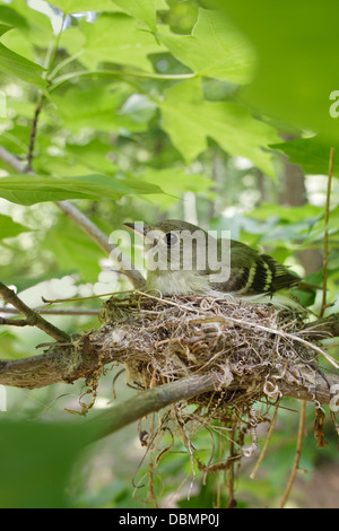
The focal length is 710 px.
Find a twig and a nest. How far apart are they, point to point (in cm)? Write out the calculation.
Twig: at (327, 234), depth: about 38.4 cm
Nest: at (208, 351), depth: about 35.8 cm
Offset across the image: about 8.9 cm
Depth offset = 38.4 - 35.8 = 2.6 cm
Total distance = sqrt(offset across the image^2 + depth offset^2) = sqrt(8.9^2 + 2.6^2) = 9.3 cm
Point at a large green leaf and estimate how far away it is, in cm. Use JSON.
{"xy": [214, 125], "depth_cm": 43.8}
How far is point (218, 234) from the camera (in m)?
0.51
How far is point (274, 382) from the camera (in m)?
0.36
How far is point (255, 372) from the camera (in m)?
0.36
